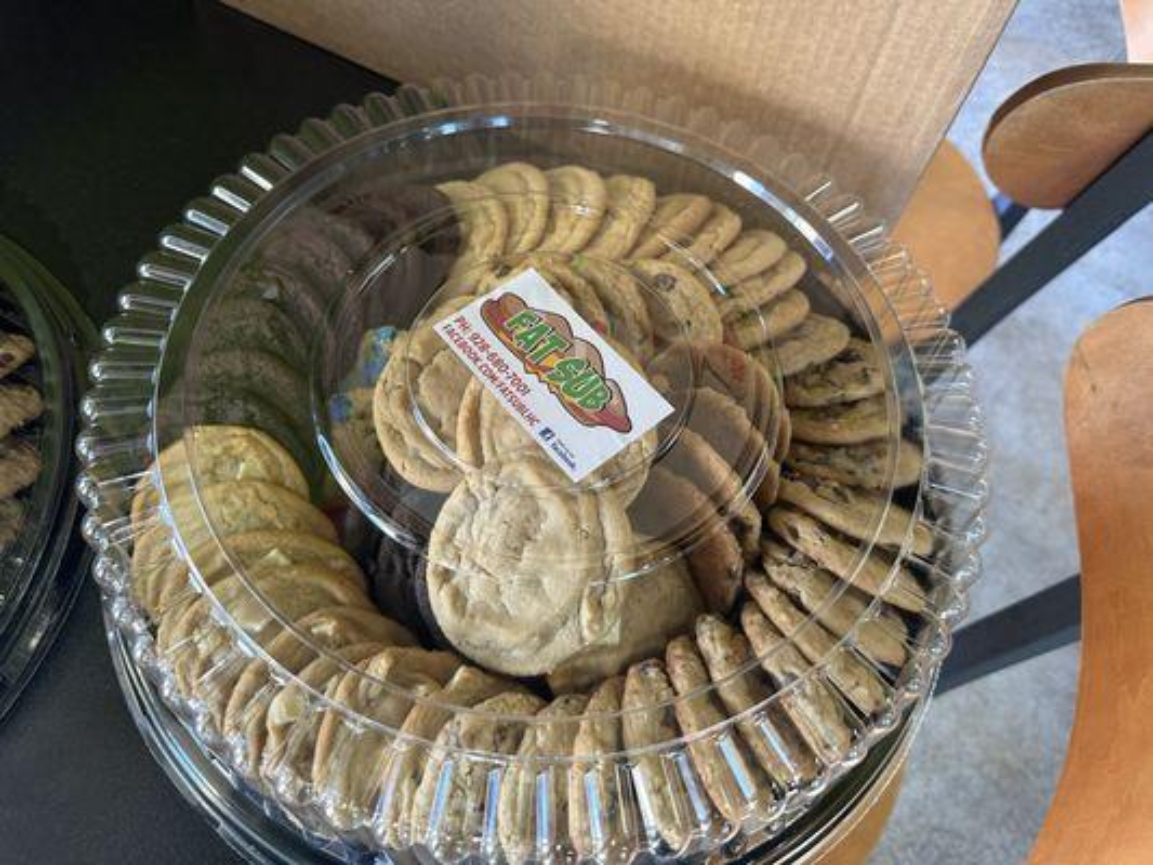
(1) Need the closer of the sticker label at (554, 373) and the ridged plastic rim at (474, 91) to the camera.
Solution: sticker label
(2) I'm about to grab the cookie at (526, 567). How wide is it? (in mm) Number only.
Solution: 75
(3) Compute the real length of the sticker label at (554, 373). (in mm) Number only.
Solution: 85
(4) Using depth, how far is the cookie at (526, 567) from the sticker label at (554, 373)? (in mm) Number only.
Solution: 79
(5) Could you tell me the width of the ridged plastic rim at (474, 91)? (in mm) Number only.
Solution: 377
